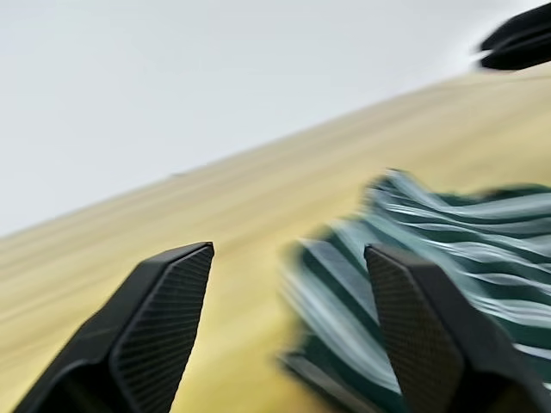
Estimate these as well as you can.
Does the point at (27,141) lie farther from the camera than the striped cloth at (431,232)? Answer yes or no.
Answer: Yes
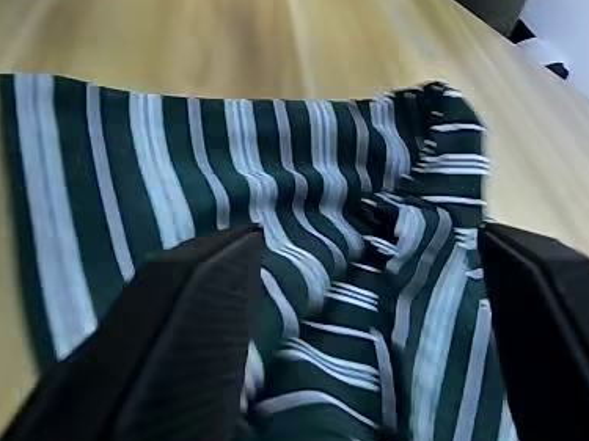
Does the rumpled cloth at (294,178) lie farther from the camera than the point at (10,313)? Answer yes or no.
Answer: Yes
